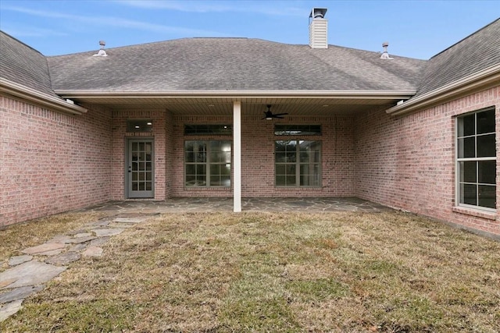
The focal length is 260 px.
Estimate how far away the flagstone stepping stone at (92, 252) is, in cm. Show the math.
Endpoints: (82, 252), (102, 253)
Real span ≈ 27.9 cm
Apparent span = √((102 - 82)² + (253 - 252)²) = 20 px
Distance = focal length × real span / apparent span = 260 × 27.9 / 20 = 362.7 cm
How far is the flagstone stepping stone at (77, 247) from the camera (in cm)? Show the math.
Endpoints: (68, 250), (86, 244)
Real span ≈ 27.7 cm
Apparent span = √((86 - 68)² + (250 - 244)²) = 19 px
Distance = focal length × real span / apparent span = 260 × 27.7 / 19 = 379.1 cm
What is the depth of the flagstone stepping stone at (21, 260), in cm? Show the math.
Endpoints: (7, 262), (32, 257)
Real span ≈ 32.1 cm
Apparent span = √((32 - 7)² + (262 - 257)²) = 25 px
Distance = focal length × real span / apparent span = 260 × 32.1 / 25 = 333.8 cm
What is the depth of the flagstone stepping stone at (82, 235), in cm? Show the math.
Endpoints: (73, 236), (91, 234)
Real span ≈ 31.3 cm
Apparent span = √((91 - 73)² + (236 - 234)²) = 18 px
Distance = focal length × real span / apparent span = 260 × 31.3 / 18 = 452.1 cm
